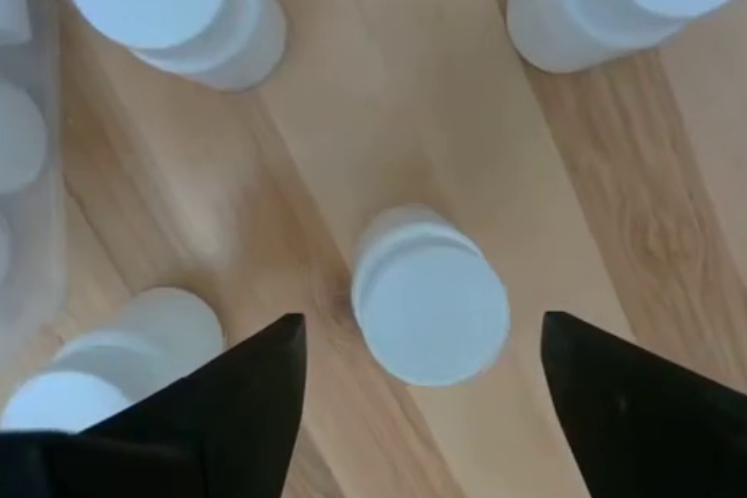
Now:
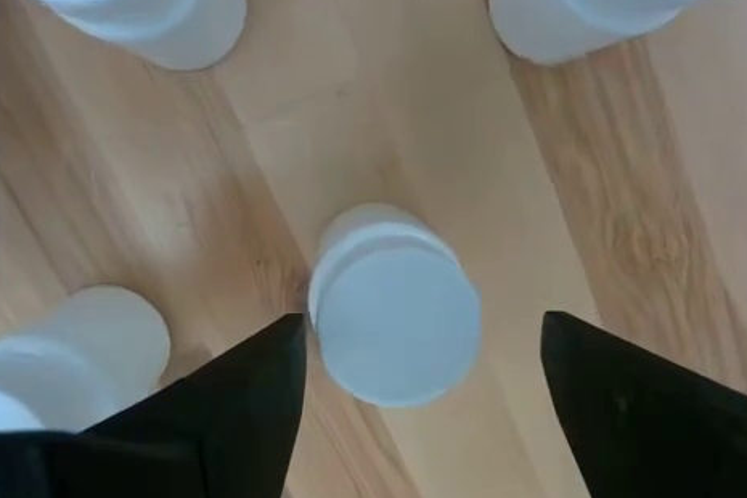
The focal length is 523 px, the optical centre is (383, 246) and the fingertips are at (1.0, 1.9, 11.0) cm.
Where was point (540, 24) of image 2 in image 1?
[555, 40]
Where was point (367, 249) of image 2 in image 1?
[402, 248]
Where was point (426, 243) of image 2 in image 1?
[456, 242]
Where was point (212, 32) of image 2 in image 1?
[258, 57]
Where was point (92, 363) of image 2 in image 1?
[161, 355]
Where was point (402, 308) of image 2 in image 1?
[438, 299]
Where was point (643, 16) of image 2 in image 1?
[646, 32]
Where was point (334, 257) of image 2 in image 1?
[373, 256]
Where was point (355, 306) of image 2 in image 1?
[394, 299]
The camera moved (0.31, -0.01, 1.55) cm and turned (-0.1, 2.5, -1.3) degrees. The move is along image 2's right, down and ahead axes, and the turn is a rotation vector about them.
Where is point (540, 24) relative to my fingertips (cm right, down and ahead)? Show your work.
Match in image 1: (555, 40)
Lens distortion: small
Corrected for the turn = (555, 40) rotated by (0.1, -2.5, 1.3) degrees = (535, 45)
Parallax in y = 45 − 24 = 21 px
Pixels from centre = 45 − 246 = -201 px
Depth = (focal length × move down − pixels from centre × move ahead) / parallax = (523 × (-0.01) − (-201) × 1.55) / 21 = (-5.23 − (-311.55)) / 21 = 306.32 / 21 = 14.6 cm
Right of the camera = (x − centre x) × depth / focal length = (540 − 383) × 14.6 / 523 = 4.4 cm
Down from the camera = (y − centre y) × depth / focal length = (24 − 246) × 14.6 / 523 = -6.2 cm
From the fingertips = (right, down, depth) − fingertips = (4.4, -6.2, 14.6) − (1.0, 1.9, 11.0) = (3.4, -8.1, 3.6) cm
Between the fingers? no
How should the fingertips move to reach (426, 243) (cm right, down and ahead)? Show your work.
Match in image 1: (456, 242)
Lens distortion: small
Corrected for the turn = (456, 242) rotated by (0.1, -2.5, 1.3) degrees = (433, 243)
Parallax in x = 433 − 426 = 7 px, too small to triangulate
Depth by eye ≈ 11.7 cm
Right of the camera = (x − centre x) × depth / focal length = (426 − 383) × 11.7 / 523 = 1.0 cm
Down from the camera = (y − centre y) × depth / focal length = (243 − 246) × 11.7 / 523 = -0.1 cm
From the fingertips = (right, down, depth) − fingertips = (1.0, -0.1, 11.7) − (1.0, 1.9, 11.0) = (0.0, -2.0, 0.7) cm
Between the fingers? maybe
